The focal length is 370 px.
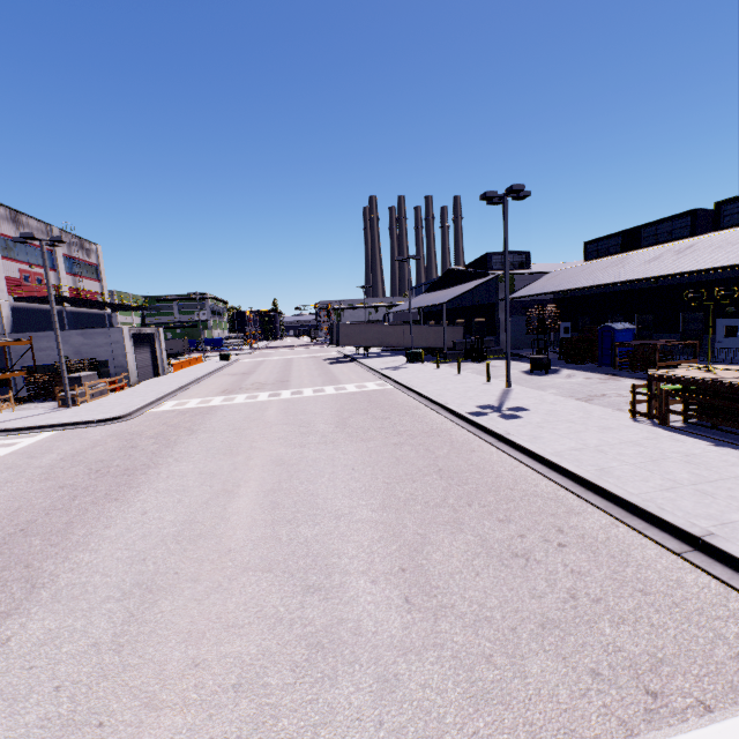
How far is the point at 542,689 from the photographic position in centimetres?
405

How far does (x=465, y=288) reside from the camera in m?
37.9

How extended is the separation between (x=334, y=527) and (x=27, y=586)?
5.36m

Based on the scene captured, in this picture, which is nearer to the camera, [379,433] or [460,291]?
[379,433]

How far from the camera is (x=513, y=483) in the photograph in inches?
357

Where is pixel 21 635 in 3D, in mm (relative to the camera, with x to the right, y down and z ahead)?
(-4991, 3815, 5297)

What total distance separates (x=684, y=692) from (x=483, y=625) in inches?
82.3

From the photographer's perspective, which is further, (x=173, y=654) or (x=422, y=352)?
(x=422, y=352)

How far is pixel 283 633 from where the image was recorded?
5035 mm

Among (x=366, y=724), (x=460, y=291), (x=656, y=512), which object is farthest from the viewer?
(x=460, y=291)

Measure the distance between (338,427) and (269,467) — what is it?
427 cm

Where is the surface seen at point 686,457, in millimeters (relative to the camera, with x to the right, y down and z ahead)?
(7935, 2211, 9250)

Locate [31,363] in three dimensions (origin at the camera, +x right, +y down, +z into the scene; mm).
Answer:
(-26136, -491, 28594)

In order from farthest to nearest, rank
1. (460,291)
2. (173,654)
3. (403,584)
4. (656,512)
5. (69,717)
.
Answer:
(460,291) > (656,512) > (403,584) > (173,654) > (69,717)

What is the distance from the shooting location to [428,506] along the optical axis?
8.21 m

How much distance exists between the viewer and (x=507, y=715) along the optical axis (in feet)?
12.5

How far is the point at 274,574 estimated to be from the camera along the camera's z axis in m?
6.26

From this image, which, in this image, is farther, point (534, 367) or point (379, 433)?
point (534, 367)

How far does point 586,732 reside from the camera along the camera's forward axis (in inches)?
142

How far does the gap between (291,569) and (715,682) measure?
5605 millimetres

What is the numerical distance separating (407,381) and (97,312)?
1499 inches

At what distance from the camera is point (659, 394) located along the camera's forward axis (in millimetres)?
11836

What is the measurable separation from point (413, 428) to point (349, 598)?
29.2ft
